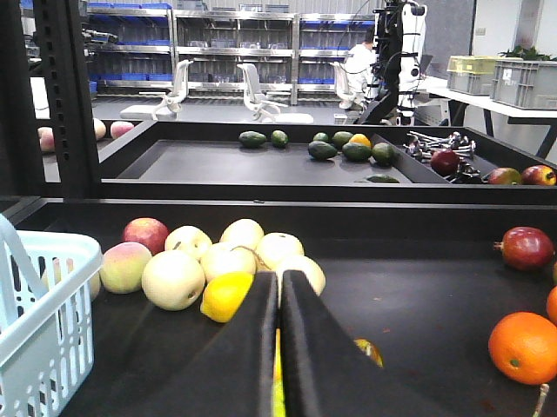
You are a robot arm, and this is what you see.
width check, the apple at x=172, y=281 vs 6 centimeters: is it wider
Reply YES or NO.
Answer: YES.
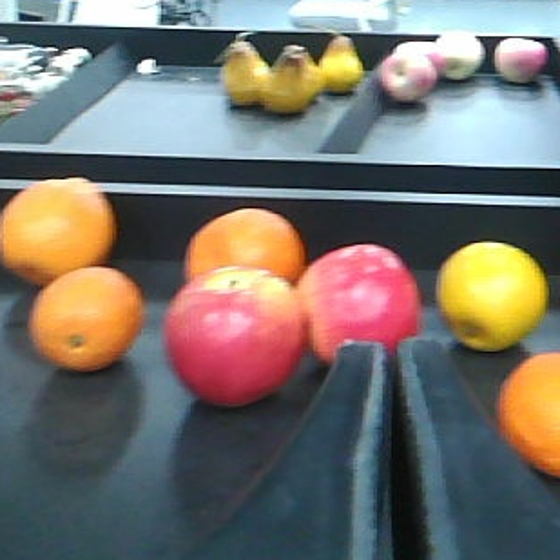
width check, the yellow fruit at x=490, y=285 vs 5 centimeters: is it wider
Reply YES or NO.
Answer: YES.
